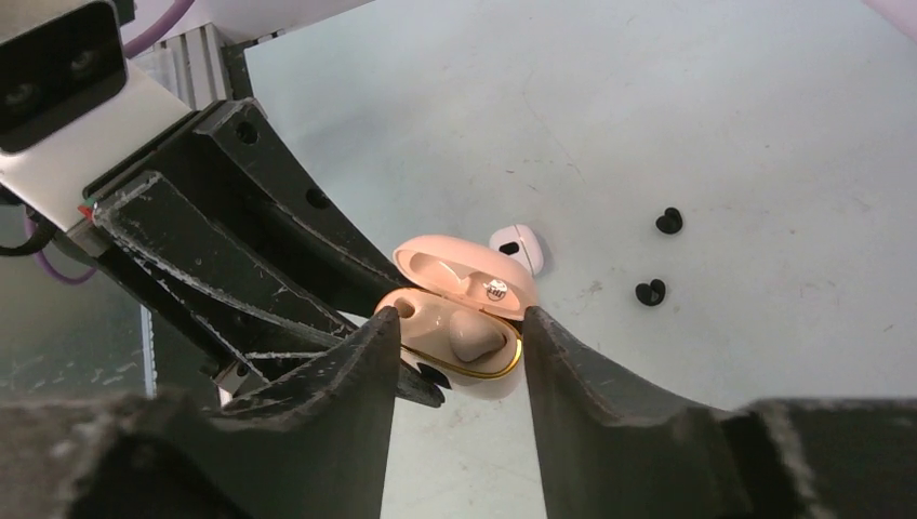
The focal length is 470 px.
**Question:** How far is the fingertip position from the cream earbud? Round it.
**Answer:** 1 cm

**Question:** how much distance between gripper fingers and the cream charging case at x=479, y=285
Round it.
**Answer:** 1 cm

